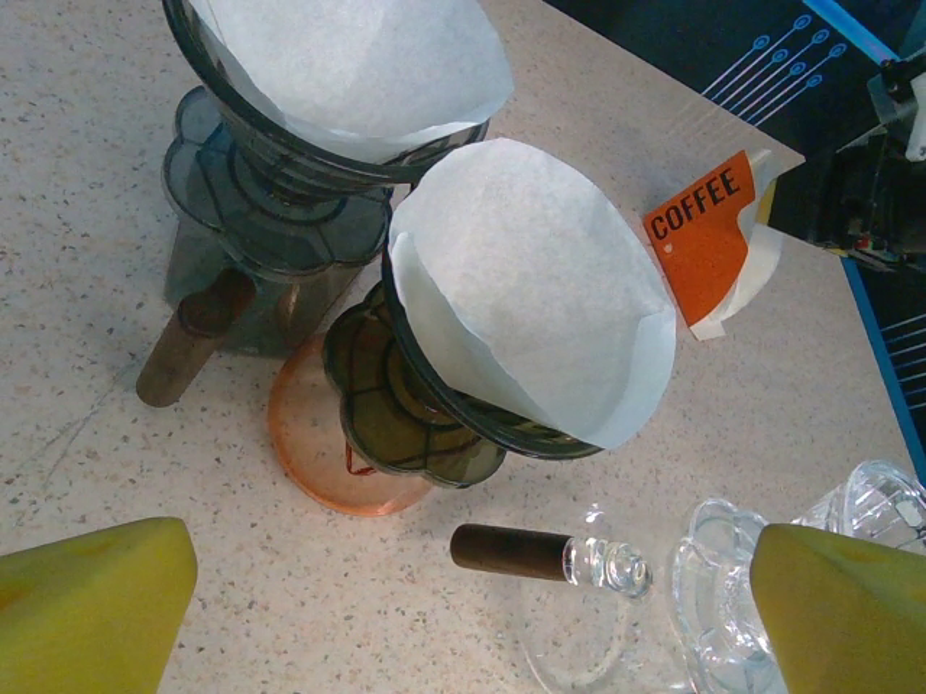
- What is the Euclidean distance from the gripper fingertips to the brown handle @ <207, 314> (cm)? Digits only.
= 15.2
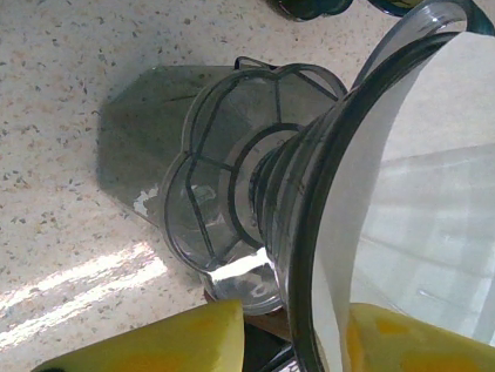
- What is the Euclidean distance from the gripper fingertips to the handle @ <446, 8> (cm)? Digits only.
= 10.2
